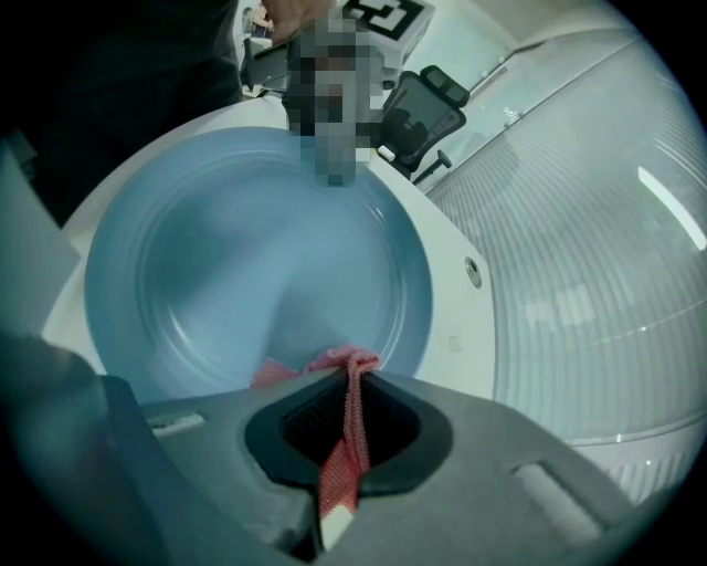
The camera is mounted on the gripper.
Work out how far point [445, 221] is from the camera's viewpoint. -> Roughly 296mm from the viewpoint.
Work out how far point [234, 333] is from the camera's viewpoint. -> Roughly 94mm from the viewpoint.
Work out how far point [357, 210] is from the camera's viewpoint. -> Roughly 170mm from the viewpoint.
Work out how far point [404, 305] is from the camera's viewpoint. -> Roughly 155mm from the viewpoint.
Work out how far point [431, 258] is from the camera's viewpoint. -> Roughly 225mm from the viewpoint.
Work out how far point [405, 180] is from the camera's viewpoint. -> Roughly 271mm from the viewpoint.
